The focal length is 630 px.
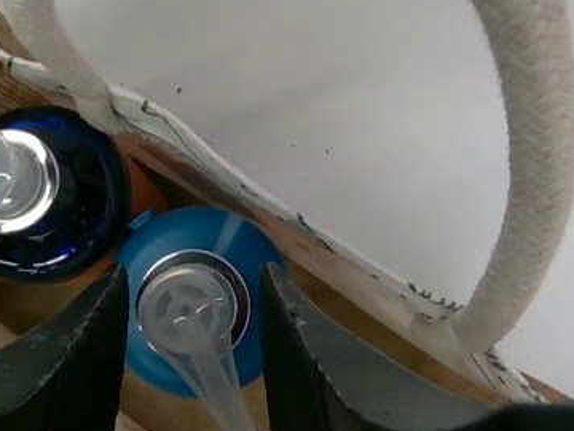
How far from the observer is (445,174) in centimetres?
32.9

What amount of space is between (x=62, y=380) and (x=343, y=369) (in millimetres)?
38

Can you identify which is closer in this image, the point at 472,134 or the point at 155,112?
the point at 155,112

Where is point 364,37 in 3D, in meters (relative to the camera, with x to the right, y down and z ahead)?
(0.040, -0.094, 0.332)

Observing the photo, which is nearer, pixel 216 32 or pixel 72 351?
pixel 72 351

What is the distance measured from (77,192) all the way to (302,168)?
0.166 m

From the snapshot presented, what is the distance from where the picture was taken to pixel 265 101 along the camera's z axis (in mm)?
325

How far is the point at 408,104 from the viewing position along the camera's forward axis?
0.331 m

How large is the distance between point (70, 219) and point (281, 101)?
0.573 feet

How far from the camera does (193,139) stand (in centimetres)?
16.2

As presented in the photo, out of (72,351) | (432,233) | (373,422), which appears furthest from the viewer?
(432,233)

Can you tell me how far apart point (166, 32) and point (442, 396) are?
284mm

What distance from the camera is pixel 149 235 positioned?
168 millimetres

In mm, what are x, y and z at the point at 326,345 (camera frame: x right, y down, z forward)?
(6, 20, 98)

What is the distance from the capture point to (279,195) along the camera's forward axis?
0.321m

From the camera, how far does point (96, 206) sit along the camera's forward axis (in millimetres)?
178

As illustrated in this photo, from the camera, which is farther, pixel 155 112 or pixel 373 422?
pixel 155 112

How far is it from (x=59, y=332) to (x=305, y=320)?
0.041 m

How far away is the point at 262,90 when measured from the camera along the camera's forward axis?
0.325 m

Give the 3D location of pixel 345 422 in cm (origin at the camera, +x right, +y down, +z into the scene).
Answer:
(0.6, 2.2, 6.8)

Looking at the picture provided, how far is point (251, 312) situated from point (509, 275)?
69 mm

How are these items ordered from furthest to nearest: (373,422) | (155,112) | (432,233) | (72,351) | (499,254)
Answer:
(432,233), (155,112), (499,254), (72,351), (373,422)

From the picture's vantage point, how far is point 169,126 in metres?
0.169
